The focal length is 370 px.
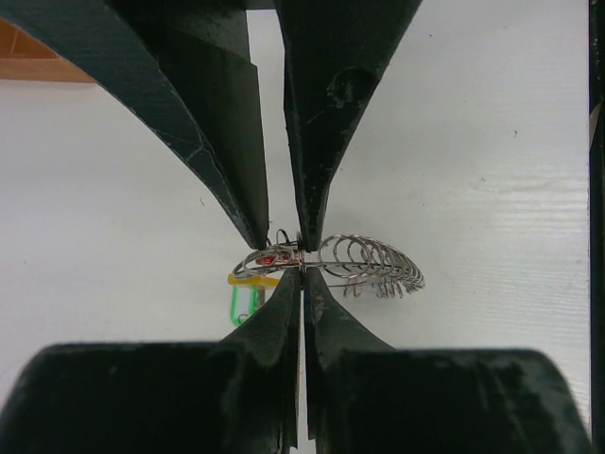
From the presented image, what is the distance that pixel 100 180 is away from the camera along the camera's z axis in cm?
39.7

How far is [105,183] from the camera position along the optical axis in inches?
15.51

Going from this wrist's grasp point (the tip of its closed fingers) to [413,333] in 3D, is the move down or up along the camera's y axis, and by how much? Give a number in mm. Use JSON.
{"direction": "down", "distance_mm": 58}

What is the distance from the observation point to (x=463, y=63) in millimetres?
283

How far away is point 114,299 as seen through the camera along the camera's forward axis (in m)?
0.36

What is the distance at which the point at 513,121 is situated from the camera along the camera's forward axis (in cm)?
26.4

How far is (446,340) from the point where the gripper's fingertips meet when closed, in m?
0.16

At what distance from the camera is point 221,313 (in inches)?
12.65

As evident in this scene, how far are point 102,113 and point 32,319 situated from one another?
24.1 cm

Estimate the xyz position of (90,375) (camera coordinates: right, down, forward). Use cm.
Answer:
(-1.9, 1.3, 3.2)

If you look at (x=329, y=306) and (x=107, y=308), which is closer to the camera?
(x=329, y=306)

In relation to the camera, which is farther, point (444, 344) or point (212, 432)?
point (444, 344)

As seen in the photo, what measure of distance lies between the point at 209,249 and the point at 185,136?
26.4 centimetres

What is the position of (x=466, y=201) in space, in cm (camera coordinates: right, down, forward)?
(11.5, -1.8, 26.7)

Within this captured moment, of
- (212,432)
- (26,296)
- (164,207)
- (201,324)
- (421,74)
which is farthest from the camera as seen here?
(26,296)

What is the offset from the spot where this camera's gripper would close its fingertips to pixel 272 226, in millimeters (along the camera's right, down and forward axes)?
(-28, -19, 168)

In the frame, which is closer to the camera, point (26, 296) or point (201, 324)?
point (201, 324)

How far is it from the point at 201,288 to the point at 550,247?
276 mm

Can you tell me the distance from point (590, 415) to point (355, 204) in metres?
0.20

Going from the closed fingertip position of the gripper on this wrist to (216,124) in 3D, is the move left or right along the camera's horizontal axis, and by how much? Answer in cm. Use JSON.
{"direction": "left", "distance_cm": 1.9}

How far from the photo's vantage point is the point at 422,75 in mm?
293

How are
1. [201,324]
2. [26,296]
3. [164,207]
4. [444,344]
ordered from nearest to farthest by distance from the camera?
1. [444,344]
2. [201,324]
3. [164,207]
4. [26,296]

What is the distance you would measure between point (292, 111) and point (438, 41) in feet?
0.89

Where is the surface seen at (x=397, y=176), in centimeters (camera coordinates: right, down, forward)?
(6.9, -3.9, 28.7)

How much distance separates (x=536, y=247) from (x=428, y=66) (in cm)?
15.9

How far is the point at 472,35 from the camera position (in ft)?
0.93

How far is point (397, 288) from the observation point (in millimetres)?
269
